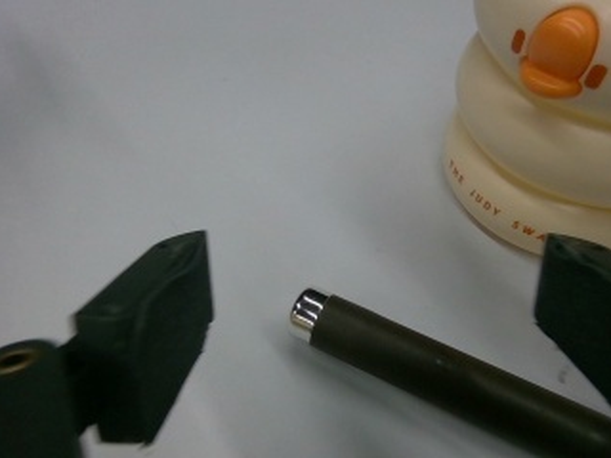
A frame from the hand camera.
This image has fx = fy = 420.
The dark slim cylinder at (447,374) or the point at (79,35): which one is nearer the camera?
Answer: dark slim cylinder at (447,374)
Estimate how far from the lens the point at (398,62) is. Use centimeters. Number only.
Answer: 25.4
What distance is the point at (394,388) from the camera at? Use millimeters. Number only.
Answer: 138
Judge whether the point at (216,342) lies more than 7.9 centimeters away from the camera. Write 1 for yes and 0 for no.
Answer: 1
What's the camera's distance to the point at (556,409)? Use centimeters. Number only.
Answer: 11.4
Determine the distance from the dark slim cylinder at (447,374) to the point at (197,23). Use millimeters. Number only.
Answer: 289
